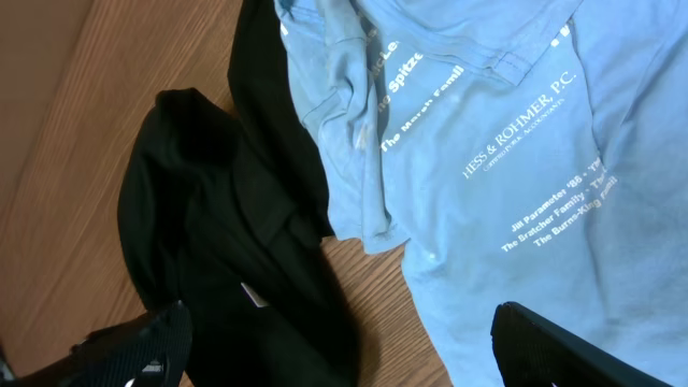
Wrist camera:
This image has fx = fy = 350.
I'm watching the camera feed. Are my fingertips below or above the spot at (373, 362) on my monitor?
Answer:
above
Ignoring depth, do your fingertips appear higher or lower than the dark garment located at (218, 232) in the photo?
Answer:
lower
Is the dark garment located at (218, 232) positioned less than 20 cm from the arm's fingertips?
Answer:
no
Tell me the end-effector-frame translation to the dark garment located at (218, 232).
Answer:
12.2 cm to the left / 10.9 cm down / 22.4 cm forward
